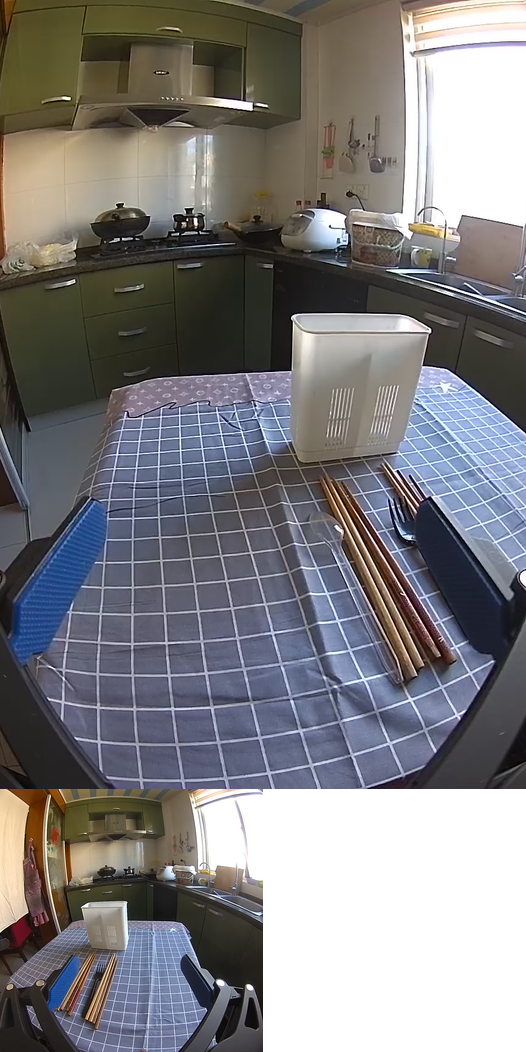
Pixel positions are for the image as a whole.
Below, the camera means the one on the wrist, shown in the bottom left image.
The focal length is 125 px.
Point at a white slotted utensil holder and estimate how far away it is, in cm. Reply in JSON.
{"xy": [106, 925], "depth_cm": 38.3}
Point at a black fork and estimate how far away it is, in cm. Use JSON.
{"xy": [95, 985], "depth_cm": 27.9}
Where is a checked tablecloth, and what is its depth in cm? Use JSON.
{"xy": [160, 971], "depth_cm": 31.9}
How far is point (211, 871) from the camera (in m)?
1.19
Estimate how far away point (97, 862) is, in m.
2.11
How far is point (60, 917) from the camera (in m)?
1.47
